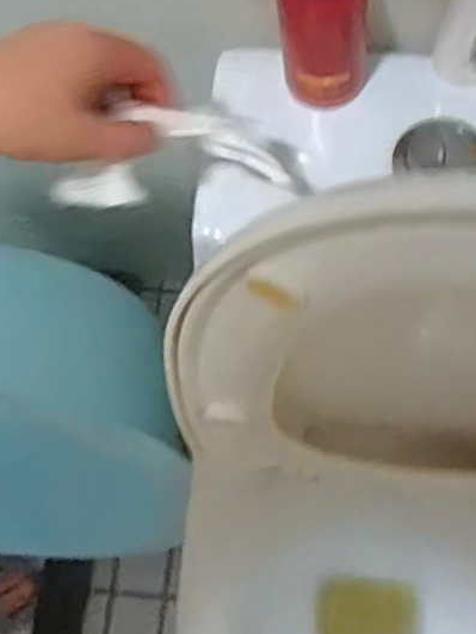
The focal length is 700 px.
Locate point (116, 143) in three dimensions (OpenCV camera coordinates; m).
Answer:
(-0.064, -0.093, 0.374)

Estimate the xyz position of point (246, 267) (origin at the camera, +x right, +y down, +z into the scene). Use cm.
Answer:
(0.5, -2.5, 34.5)

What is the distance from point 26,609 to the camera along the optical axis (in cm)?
104.4

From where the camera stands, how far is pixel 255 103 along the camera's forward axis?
0.546 metres

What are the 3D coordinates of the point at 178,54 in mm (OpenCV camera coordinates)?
(-45, -201, 527)

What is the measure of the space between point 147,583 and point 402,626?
16.32 inches

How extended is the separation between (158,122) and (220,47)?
6.18 inches

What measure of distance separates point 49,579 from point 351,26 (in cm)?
90.5

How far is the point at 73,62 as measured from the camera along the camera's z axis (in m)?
0.350

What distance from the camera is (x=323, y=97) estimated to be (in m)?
0.471

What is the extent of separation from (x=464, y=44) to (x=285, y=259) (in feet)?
0.712

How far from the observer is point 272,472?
621mm

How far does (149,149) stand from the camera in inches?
15.58

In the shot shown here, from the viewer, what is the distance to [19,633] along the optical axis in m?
1.040

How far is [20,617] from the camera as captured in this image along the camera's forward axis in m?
1.043

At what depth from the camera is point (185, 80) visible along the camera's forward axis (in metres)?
0.545

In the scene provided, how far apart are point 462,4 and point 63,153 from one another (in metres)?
0.254

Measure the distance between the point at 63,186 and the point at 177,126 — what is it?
0.076m
